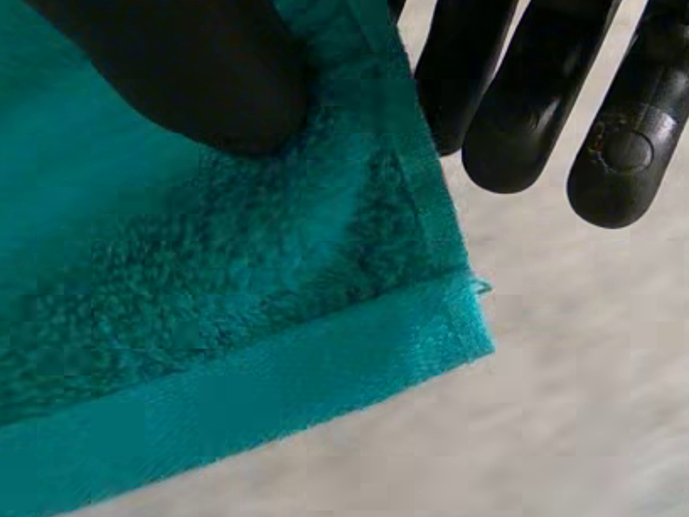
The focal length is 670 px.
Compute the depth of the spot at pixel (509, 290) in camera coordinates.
roughly 598 millimeters
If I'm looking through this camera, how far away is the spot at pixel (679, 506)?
roughly 611 millimeters
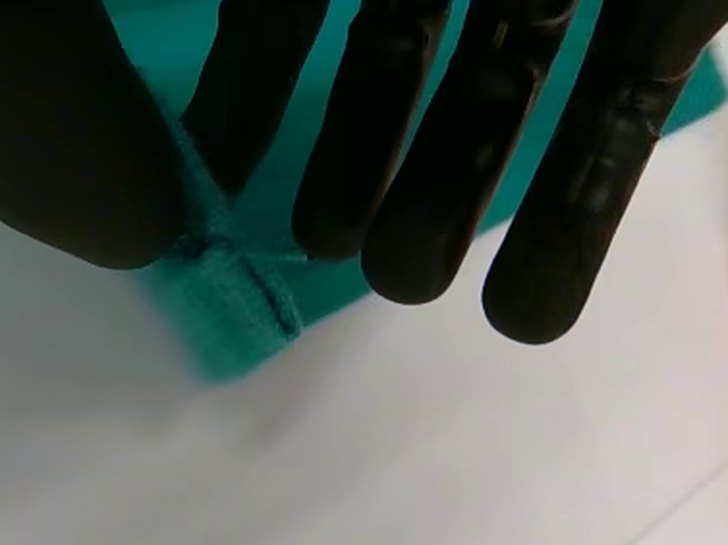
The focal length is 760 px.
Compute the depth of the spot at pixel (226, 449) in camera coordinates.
roughly 212 millimeters
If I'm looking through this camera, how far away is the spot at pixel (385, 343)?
roughly 248 millimeters
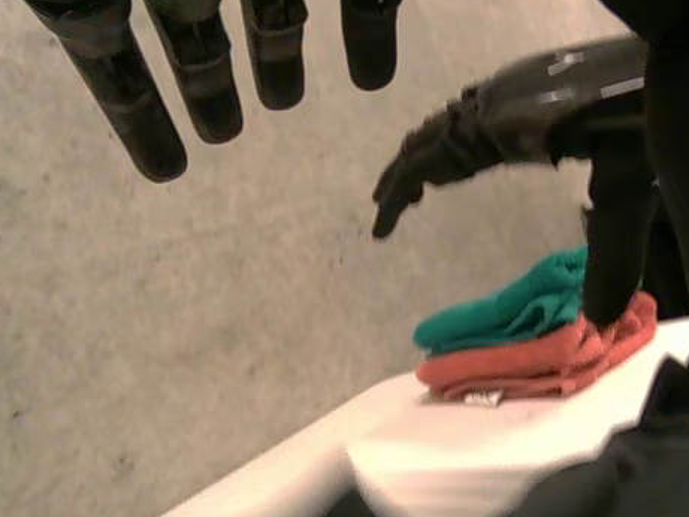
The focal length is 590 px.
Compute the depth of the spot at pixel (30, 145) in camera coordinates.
roughly 685 millimeters
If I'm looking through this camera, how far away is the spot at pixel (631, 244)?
roughly 260 millimeters
